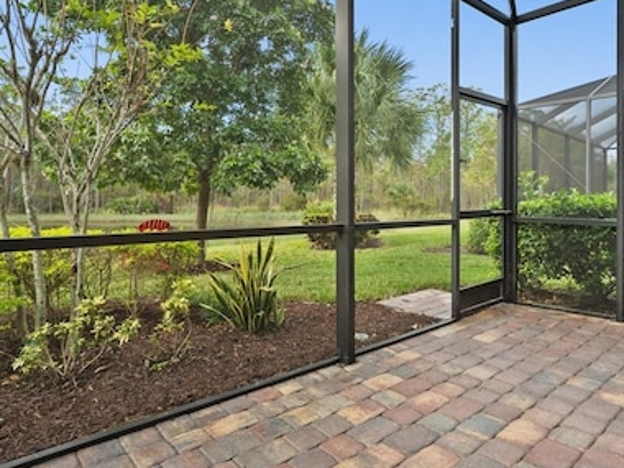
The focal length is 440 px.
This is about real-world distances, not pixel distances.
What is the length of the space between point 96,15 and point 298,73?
6.89ft

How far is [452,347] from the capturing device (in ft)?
10.4

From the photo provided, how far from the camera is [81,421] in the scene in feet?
7.32

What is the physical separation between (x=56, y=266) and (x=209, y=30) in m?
2.21

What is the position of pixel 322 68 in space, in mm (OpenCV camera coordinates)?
(124, -1722, 4429)

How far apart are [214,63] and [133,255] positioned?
1746 mm

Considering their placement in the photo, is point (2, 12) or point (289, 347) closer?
point (2, 12)

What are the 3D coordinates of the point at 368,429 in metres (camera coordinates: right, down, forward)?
(0.27, 0.90, 2.10)

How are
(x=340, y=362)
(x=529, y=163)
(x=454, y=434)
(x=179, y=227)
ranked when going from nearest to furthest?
(x=454, y=434)
(x=340, y=362)
(x=179, y=227)
(x=529, y=163)

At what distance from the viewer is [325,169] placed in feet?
13.9

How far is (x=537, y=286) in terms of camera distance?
4311mm

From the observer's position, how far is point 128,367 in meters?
2.77

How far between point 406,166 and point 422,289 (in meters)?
1.46

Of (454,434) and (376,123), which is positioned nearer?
(454,434)

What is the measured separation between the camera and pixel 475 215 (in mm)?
3925

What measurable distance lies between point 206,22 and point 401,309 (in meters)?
3.12

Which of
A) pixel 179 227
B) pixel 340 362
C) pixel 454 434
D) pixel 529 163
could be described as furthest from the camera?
pixel 529 163

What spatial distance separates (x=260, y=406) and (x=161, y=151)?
2.11 metres

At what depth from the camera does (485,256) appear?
14.7 ft

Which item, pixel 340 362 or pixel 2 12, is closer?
pixel 2 12

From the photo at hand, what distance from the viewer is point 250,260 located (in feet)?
11.0

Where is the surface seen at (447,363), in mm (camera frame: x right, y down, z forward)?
(893, 836, 2873)

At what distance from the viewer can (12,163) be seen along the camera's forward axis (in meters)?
2.50
